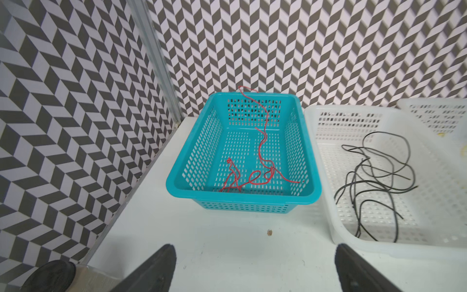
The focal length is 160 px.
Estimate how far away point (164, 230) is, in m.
0.340
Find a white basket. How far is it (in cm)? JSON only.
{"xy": [432, 207], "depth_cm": 32.6}
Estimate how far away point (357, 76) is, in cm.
50.3
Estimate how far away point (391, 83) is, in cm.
50.2
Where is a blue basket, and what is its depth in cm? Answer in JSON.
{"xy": [224, 136], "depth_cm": 54.1}
